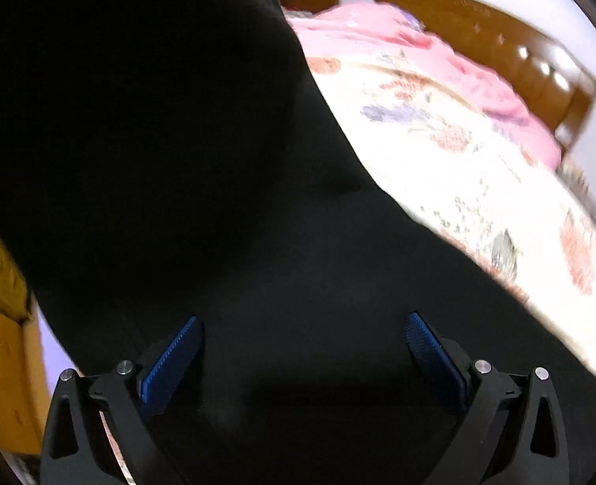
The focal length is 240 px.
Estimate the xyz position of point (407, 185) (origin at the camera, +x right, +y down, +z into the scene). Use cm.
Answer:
(8.1, -4.2, 16.4)

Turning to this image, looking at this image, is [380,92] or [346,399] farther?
[380,92]

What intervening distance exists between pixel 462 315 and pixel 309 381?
0.085 meters

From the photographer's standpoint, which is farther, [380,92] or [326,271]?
[380,92]

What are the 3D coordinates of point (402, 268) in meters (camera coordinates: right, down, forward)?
(0.054, 0.013, 0.118)

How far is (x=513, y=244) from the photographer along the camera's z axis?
13.6cm

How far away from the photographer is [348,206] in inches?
5.34

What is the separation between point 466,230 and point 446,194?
35 millimetres

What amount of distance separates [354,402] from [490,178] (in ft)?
0.753

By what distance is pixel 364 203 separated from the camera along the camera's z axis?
0.452 feet

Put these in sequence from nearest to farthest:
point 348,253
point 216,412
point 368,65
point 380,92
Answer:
1. point 216,412
2. point 348,253
3. point 380,92
4. point 368,65

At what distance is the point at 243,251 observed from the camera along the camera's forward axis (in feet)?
0.390

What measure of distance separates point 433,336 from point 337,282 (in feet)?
0.170

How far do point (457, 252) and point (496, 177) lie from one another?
138mm

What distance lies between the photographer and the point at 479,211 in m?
0.153

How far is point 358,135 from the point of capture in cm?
20.0

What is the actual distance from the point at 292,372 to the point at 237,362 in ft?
0.076

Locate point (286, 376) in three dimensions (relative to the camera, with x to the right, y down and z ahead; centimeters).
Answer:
(-0.5, 5.4, 8.8)

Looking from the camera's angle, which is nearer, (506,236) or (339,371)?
(339,371)

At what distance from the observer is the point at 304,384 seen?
3.39 inches

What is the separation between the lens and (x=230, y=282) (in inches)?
4.43

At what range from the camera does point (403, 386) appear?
84 mm

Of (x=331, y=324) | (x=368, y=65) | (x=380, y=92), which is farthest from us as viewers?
(x=368, y=65)
